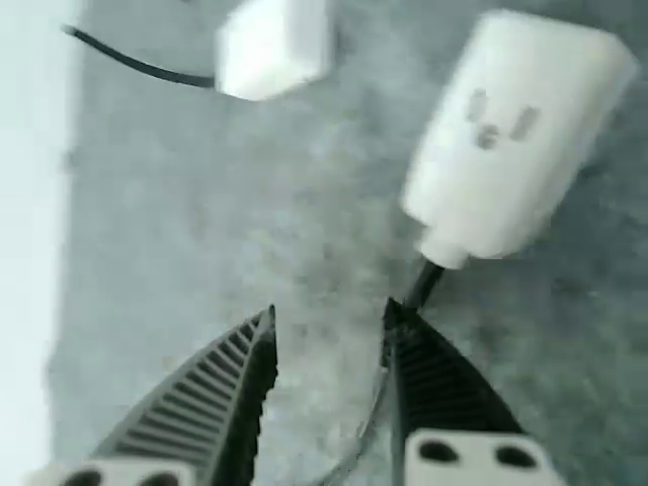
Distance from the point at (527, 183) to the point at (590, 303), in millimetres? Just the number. 32
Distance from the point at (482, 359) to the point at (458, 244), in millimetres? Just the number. 34
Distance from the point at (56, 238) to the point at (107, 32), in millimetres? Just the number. 169
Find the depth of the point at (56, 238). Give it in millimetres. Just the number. 373
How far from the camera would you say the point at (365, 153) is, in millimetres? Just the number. 144
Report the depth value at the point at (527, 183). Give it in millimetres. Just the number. 90
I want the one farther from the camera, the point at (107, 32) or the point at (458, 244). point at (107, 32)
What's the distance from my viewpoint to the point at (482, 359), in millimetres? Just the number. 117
